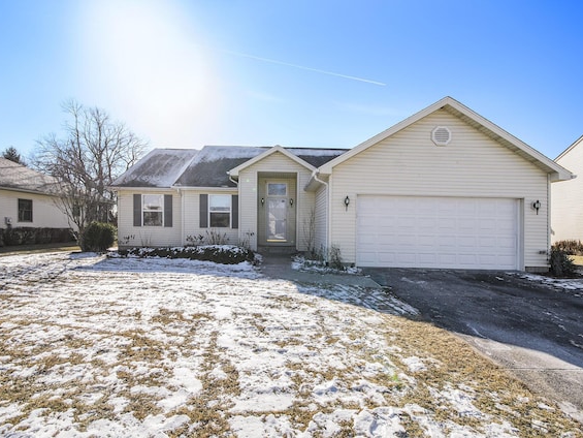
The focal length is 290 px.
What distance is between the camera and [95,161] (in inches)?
999

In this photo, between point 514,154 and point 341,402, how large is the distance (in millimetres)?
9922

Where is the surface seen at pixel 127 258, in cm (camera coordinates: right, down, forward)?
(-602, 146, 1039)

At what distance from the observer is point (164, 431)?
198cm

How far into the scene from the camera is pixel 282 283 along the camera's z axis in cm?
683

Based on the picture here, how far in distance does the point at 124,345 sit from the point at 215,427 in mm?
1903

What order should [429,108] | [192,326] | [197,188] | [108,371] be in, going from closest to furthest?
[108,371] < [192,326] < [429,108] < [197,188]

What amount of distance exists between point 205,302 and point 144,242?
9097 millimetres

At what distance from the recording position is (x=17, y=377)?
260 cm

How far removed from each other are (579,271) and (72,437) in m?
13.7

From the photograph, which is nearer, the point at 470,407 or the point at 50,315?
the point at 470,407

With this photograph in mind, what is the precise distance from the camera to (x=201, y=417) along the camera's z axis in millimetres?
2128

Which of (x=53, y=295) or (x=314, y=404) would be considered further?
(x=53, y=295)

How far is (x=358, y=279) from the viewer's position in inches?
294

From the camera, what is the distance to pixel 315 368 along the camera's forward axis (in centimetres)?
293

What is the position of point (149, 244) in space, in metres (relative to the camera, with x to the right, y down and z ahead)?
(-6.39, 1.13, 12.73)

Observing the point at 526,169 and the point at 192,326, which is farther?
the point at 526,169

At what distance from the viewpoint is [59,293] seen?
551 centimetres

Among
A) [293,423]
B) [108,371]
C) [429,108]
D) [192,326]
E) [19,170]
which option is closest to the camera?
[293,423]

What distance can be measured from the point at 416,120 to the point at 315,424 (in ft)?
29.3

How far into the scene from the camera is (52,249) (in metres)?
14.1

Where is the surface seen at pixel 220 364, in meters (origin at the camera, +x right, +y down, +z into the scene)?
(-0.74, 1.49, 2.96)

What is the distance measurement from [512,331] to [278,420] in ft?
12.9
